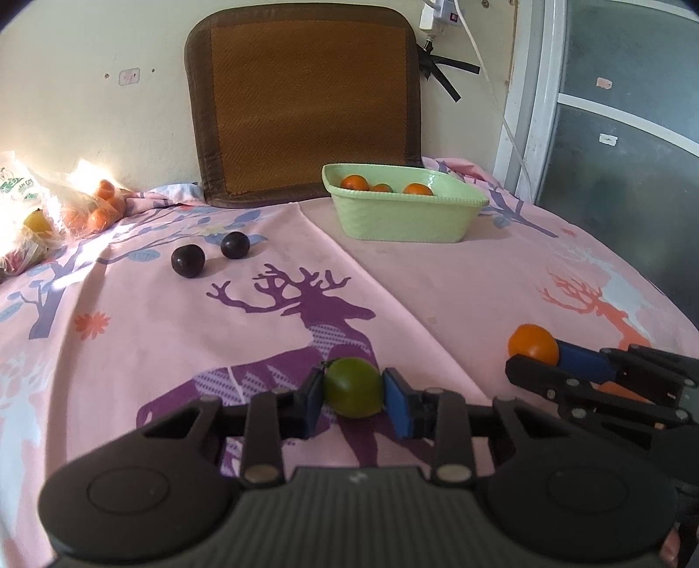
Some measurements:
Query: Give the 3D distance separating the pink sheet located at 437,279 and point 274,401.
Result: From the pink sheet located at 437,279 to point 274,401 it is 201 mm.
Query: I'd like to know the distance between point 460,106 and point 386,160.
Result: The distance separating point 460,106 and point 386,160 is roughly 222 mm.
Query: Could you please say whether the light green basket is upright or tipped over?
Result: The light green basket is upright.
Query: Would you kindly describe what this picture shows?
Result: A gripper holds a round green fruit over a table with a pink deer-patterned cloth, where there are two dark round fruits, a light green basket with orange fruits, and a plastic bag of fruit, while another gripper at the right is by an orange fruit.
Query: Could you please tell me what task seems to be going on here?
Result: Picking up round fruit
